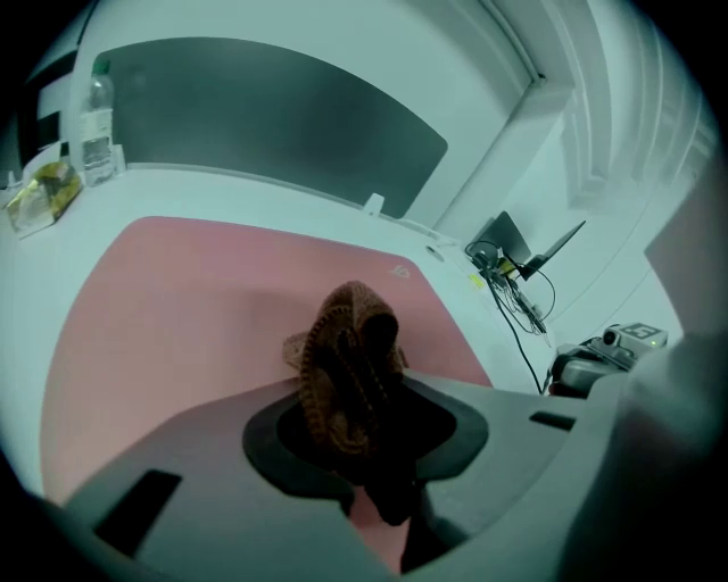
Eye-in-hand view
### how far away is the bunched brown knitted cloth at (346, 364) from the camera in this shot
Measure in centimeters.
7.9 centimetres

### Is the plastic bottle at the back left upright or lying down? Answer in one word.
Upright

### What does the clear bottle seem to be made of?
It seems to be made of transparent plastic.

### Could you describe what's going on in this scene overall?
A gripper is positioned over a white desk with a large pink mat, with a bunched brown textured item at its center. A clear bottle and a shiny gold-and-white packet sit at the left, and a dark panel stands along the back. On the right there are dark flat devices with tangled black cables.

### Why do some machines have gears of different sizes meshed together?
Gears of different sizes let a machine trade speed for turning force, or the other way around.

